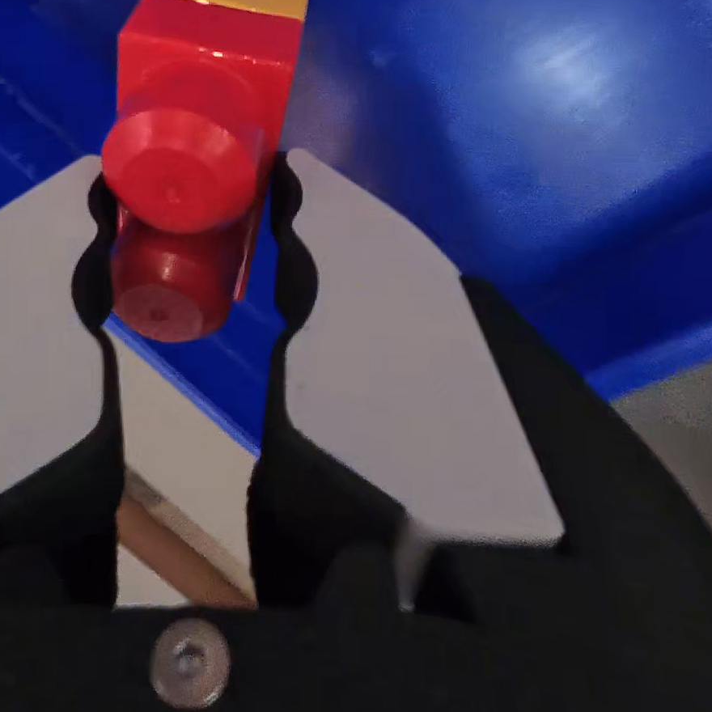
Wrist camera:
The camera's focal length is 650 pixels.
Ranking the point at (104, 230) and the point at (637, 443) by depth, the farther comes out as the point at (104, 230).
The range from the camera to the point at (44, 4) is 22cm.
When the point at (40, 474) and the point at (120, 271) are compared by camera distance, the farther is the point at (120, 271).
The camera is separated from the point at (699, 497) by 39cm.
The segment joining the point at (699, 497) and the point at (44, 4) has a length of 39cm.
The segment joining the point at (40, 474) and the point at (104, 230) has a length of 6cm.
